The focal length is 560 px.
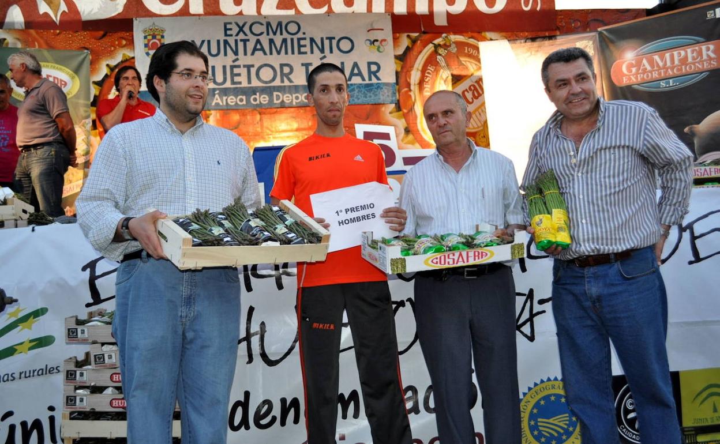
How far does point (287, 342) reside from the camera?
3389 mm

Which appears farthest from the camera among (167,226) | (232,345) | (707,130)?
(707,130)

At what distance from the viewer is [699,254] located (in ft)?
11.4

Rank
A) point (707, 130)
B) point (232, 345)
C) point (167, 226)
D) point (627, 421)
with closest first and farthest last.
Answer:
point (167, 226) → point (232, 345) → point (627, 421) → point (707, 130)

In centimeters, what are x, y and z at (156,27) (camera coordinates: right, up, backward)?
(-226, 216, -623)

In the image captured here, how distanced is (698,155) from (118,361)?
6.28 meters

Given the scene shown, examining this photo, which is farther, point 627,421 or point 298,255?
point 627,421

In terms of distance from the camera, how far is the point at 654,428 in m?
2.48

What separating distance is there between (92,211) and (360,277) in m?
1.31

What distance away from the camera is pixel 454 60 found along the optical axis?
7.28 m

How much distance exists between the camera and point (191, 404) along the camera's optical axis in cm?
223

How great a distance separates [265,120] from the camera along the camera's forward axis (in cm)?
674

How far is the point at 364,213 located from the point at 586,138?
113 cm

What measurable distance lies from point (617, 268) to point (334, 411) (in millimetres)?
1532

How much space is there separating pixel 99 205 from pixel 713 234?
3475mm

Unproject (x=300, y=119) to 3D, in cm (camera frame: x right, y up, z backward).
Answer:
(-72, 124, -681)

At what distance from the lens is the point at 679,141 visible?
8.64 feet

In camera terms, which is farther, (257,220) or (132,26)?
(132,26)

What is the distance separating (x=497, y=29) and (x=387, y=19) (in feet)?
4.47

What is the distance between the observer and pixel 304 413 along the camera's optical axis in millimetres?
2994

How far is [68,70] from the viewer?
6305mm

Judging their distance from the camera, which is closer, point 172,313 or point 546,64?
point 172,313

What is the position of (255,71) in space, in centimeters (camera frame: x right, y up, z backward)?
(-121, 175, -652)
